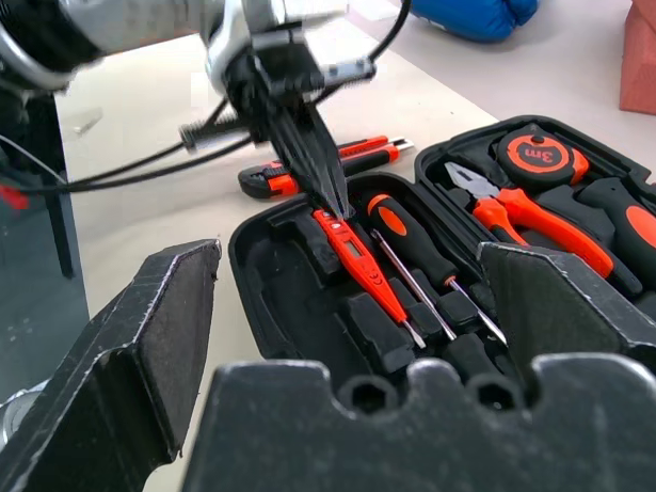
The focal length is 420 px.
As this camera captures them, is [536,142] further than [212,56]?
Yes

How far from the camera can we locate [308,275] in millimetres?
280

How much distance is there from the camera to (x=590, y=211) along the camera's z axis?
285 millimetres

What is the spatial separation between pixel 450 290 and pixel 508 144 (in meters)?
0.146

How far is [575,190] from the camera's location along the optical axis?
31.4 cm

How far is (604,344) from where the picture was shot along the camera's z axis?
62 mm

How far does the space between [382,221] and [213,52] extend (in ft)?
0.489

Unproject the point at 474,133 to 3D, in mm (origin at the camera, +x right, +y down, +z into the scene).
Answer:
(117, -90, 342)

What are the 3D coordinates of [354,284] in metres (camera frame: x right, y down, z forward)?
(0.017, 0.024, 0.273)

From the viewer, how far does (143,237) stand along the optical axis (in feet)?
1.073

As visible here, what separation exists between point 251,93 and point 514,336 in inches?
8.08

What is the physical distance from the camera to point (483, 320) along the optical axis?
0.796ft

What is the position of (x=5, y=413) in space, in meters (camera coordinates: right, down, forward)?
(-0.266, 0.138, 0.349)

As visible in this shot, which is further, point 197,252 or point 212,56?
point 212,56

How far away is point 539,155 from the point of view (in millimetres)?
325

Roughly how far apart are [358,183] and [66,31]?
210mm

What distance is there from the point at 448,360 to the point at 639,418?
0.191 meters

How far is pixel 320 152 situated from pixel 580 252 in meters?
0.172

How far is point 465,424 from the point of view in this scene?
1.73 inches

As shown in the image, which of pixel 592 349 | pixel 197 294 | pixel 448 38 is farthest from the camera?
pixel 448 38

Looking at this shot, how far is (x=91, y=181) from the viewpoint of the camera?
1.224ft

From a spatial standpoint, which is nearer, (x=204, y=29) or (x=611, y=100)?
(x=204, y=29)

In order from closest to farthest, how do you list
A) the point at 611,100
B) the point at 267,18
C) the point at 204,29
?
the point at 267,18 < the point at 204,29 < the point at 611,100
